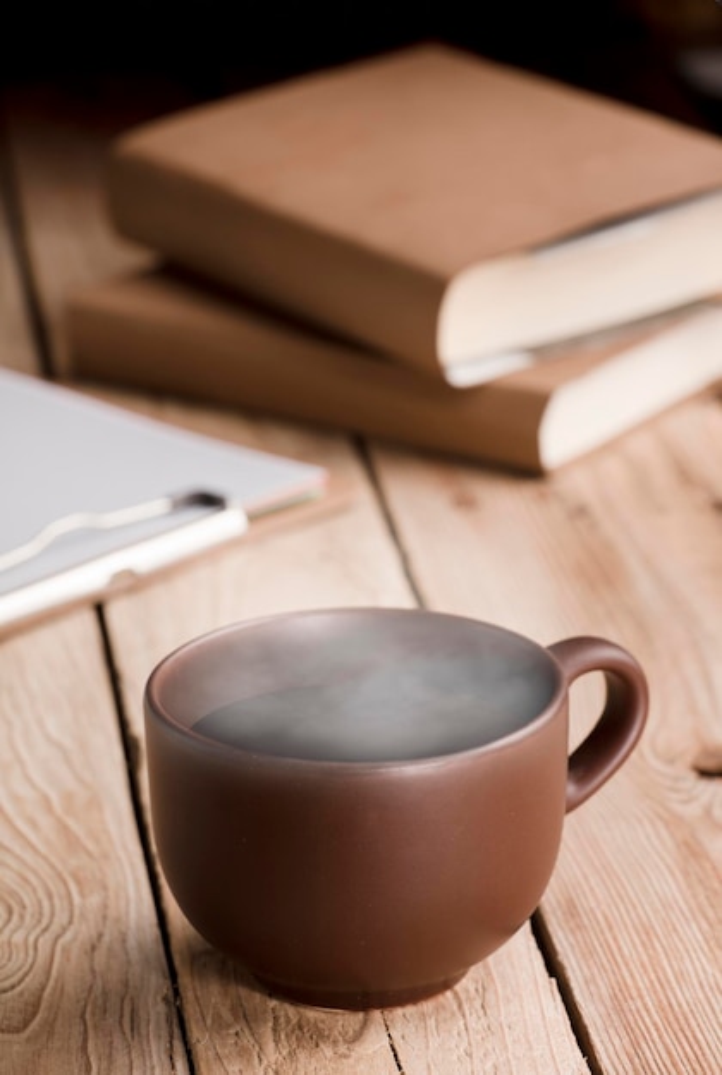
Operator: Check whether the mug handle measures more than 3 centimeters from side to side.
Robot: No.
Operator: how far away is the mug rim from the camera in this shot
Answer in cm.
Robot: 56.6 centimeters.
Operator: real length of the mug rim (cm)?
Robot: 9.0 centimeters.
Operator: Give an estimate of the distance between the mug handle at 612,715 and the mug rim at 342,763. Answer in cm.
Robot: 9.5 centimeters.
